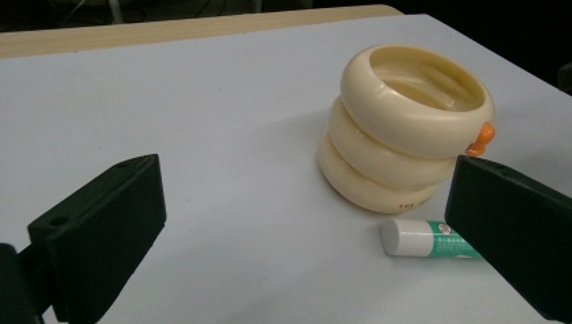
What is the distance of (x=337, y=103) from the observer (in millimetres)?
213

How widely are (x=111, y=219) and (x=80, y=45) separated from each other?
38.6 centimetres

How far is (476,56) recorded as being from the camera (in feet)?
1.560

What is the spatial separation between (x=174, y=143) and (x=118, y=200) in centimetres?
18.8

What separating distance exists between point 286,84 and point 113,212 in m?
0.284

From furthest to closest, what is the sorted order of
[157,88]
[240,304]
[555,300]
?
[157,88] > [240,304] > [555,300]

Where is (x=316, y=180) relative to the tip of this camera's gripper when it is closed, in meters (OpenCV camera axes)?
(0.016, 0.013, 0.135)

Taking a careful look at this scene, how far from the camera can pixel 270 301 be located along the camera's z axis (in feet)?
0.582

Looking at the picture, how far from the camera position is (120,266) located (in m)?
0.070

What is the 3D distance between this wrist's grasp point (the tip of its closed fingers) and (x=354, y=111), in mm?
88

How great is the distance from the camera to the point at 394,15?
530mm

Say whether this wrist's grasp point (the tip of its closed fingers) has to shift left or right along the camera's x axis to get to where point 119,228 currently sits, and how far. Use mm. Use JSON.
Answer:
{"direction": "left", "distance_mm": 50}

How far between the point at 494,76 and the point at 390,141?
378 mm

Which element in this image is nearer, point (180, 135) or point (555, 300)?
point (555, 300)

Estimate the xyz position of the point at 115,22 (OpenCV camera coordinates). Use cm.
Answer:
(-78.5, -64.4, 133.5)

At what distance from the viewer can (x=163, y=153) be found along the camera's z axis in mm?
238

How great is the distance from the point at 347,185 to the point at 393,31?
37.1cm

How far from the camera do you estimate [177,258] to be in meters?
0.185

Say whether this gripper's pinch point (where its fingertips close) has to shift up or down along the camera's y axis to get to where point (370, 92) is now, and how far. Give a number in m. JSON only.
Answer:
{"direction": "up", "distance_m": 0.044}

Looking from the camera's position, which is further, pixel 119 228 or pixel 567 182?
pixel 567 182

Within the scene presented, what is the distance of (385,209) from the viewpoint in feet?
0.721

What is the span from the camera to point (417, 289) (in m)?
0.198

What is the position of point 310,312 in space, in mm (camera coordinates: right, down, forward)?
(15, 91, 177)

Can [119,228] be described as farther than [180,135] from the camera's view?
No

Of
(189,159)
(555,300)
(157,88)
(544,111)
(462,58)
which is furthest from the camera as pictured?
(462,58)

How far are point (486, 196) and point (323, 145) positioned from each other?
0.549ft

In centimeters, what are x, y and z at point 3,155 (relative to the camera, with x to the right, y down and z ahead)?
(-20.7, -0.5, 21.3)
